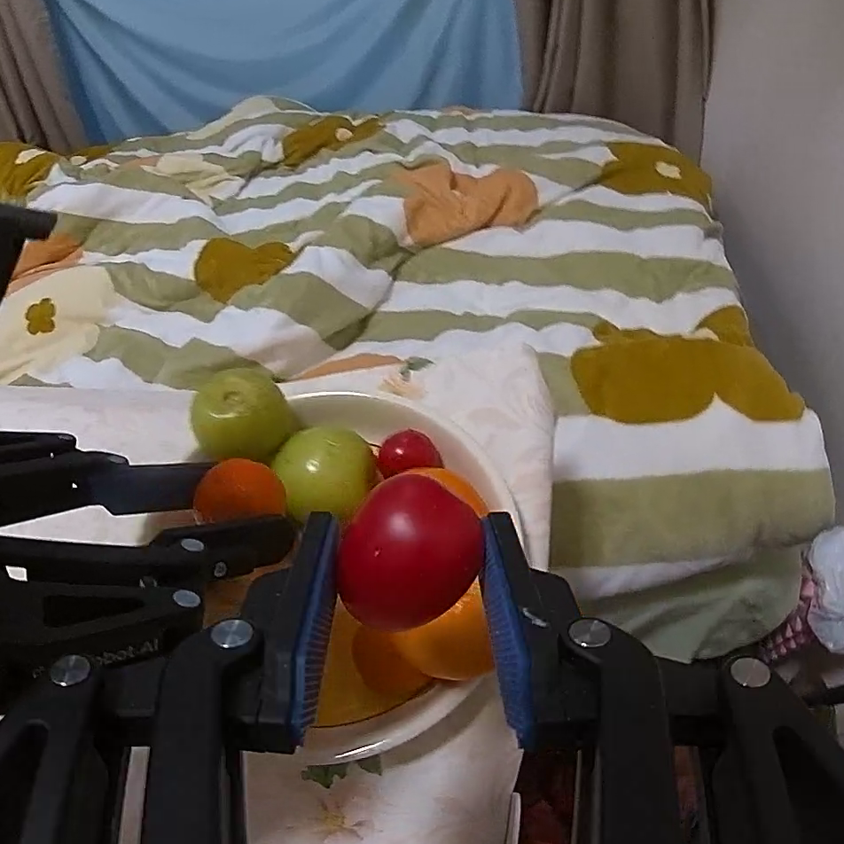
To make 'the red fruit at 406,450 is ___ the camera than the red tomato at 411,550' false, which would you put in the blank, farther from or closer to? closer to
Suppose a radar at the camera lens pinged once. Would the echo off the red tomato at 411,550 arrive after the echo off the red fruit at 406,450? no
